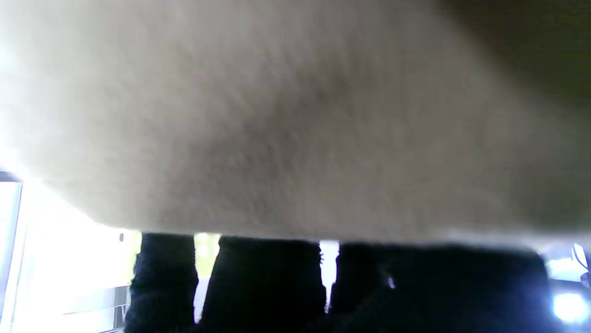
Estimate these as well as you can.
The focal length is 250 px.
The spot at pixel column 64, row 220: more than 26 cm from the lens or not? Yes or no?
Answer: Yes.
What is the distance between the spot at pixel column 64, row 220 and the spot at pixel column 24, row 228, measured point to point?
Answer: 4.8 cm.
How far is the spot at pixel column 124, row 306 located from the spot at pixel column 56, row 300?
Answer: 9.4 cm.
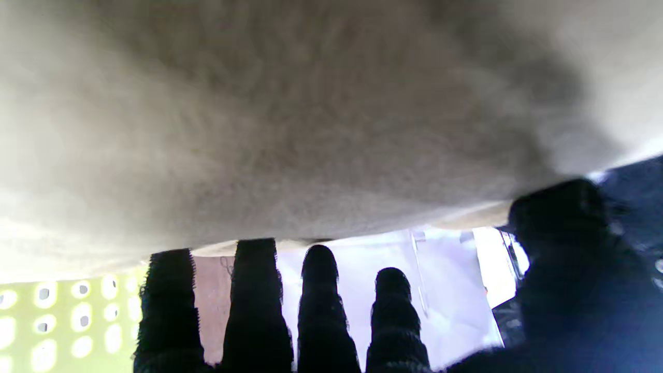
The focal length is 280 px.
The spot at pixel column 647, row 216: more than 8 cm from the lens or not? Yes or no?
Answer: Yes.
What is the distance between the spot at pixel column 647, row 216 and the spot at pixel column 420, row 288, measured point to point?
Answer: 72.6 cm.
